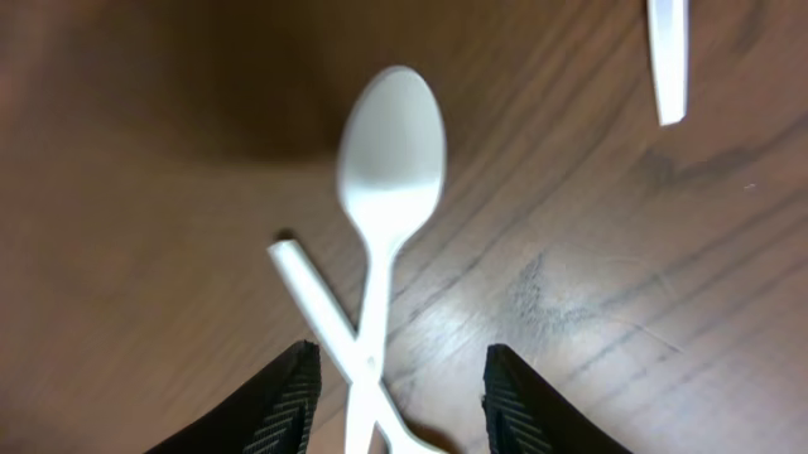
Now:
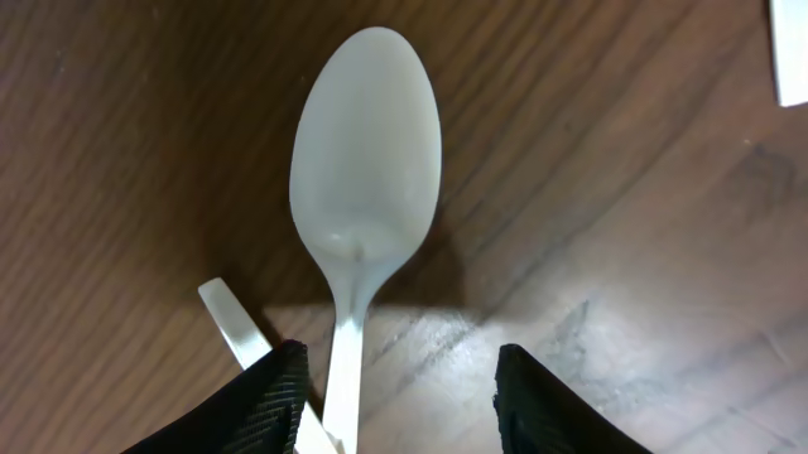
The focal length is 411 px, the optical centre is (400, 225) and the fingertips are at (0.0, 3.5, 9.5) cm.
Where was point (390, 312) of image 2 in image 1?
[406, 263]
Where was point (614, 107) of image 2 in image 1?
[557, 124]
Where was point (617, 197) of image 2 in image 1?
[560, 183]
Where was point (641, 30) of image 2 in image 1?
[574, 75]
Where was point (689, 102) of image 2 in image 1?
[605, 122]
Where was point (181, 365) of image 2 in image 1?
[255, 303]
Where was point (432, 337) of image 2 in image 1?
[435, 281]
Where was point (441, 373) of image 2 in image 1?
[441, 307]
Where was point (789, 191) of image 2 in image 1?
[670, 179]
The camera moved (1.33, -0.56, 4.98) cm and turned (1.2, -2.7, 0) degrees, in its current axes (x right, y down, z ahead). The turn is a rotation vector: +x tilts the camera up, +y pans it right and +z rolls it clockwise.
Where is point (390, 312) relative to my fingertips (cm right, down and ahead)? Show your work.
Match in image 1: (406, 263)
Lens distortion: small
Corrected for the turn = (406, 263) rotated by (-1.2, 2.7, 0) degrees = (425, 272)
Disparity in y = 272 - 312 = -40 px
Pixels from centre = 272 - 225 = 47 px
Depth = (focal length * move down - pixels from centre * move ahead) / disparity = (411 * (-0.56) - 47 * 4.98) / (-40) = (-230.16 - 234.06) / (-40) = -464.22 / (-40) = 11.6 cm
Right of the camera = (x - centre x) * depth / focal length = (390 - 400) * 11.6 / 411 = -0.3 cm
Down from the camera = (y - centre y) * depth / focal length = (312 - 225) * 11.6 / 411 = 2.5 cm
Offset = (right, down, depth) - fingertips = (-0.3, 2.5, 11.6) - (0.0, 3.5, 9.5) = (-0.3, -1.0, 2.1) cm
Is that point where the fingertips would close? no
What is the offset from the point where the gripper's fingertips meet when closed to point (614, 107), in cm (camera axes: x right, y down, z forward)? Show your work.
Match in image 1: (557, 124)
Lens distortion: small
Corrected for the turn = (557, 124) rotated by (-1.2, 2.7, 0) degrees = (579, 131)
Disparity in x = 579 - 614 = -35 px
Pixels from centre = 579 - 400 = 179 px
Depth = (focal length * move right - pixels from centre * move ahead) / disparity = (411 * 1.33 - 179 * 4.98) / (-35) = (546.63 - 891.42) / (-35) = -344.79 / (-35) = 9.9 cm
Right of the camera = (x - centre x) * depth / focal length = (614 - 400) * 9.9 / 411 = 5.2 cm
Down from the camera = (y - centre y) * depth / focal length = (107 - 225) * 9.9 / 411 = -2.8 cm
Offset = (right, down, depth) - fingertips = (5.2, -2.8, 9.9) - (0.0, 3.5, 9.5) = (5.2, -6.3, 0.4) cm
Is that point where the fingertips would close? no
